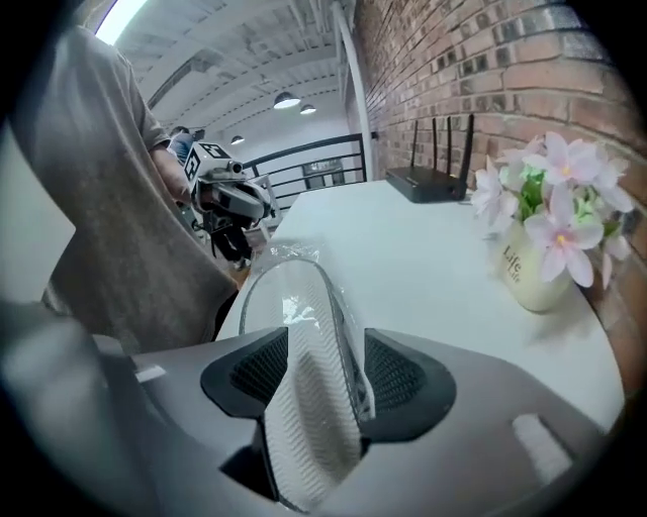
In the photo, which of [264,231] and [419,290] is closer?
[419,290]

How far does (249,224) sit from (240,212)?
0.174 feet

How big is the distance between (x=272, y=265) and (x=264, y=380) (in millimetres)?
221

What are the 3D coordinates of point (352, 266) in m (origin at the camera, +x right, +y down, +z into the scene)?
(0.040, 0.017, 0.228)

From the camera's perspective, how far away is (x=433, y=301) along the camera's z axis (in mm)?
153

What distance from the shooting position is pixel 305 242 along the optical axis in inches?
11.94

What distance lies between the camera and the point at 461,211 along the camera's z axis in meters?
0.279

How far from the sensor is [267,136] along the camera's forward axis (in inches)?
153.34

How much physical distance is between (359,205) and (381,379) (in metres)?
0.384

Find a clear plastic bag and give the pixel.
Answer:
(294,247)

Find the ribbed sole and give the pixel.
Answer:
(302, 344)

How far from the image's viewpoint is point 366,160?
1.488m

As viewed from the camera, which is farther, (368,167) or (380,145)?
(368,167)

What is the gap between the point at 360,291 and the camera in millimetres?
189

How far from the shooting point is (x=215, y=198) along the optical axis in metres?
0.212

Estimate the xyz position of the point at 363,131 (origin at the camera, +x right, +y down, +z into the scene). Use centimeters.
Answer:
(37.5, -124.4, 126.7)

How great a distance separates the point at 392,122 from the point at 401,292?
1311 mm

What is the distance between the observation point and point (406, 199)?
368 millimetres

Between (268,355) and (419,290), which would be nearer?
(268,355)
